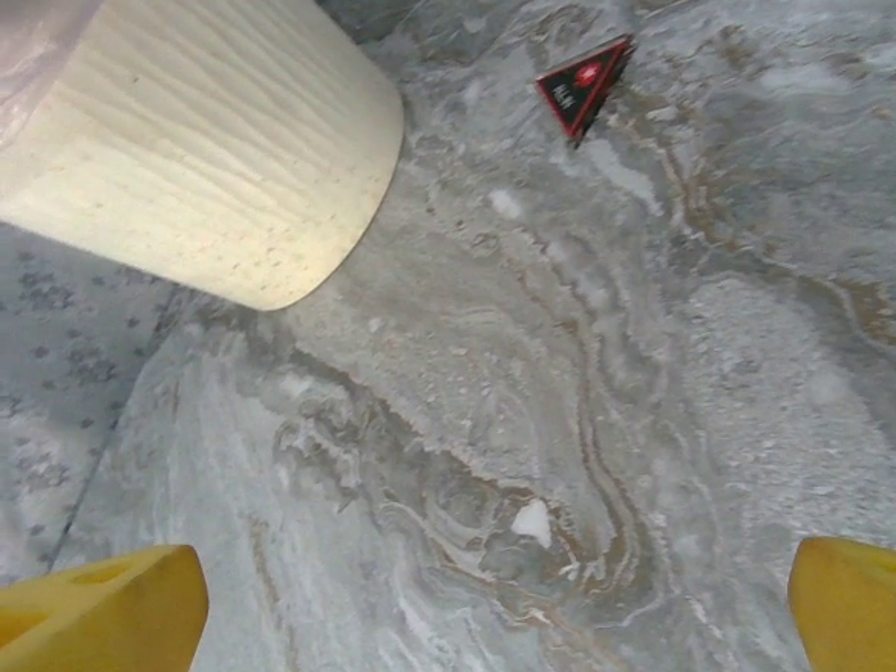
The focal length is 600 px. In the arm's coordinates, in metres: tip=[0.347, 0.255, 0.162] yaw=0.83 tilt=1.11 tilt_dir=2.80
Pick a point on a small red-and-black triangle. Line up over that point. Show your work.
Small red-and-black triangle: at (576, 84)
Going straight down, the gripper lands at: (773, 625)
Gap right in the image ~ -0.032 m
Gap up in the image ~ 0.272 m
Image right, in the arm's axes = (cos(yaw), sin(yaw)) = (cos(0.83), sin(0.83)) = (0.675, 0.738)
Image up, in the arm's axes = (-sin(yaw), cos(yaw)) = (-0.738, 0.675)
Move = gap right * image right + gap up * image up = -0.032 * (0.675, 0.738) + 0.272 * (-0.738, 0.675) = (-0.222, 0.160) m
New position = tip + move = (0.347, 0.255) + (-0.222, 0.160) = (0.125, 0.415) m
Length of the move = sqrt((-0.222)**2 + 0.160**2) = 0.274 m
Already lined up (within 0.02 m)? 0.274 >= 0.02, so no
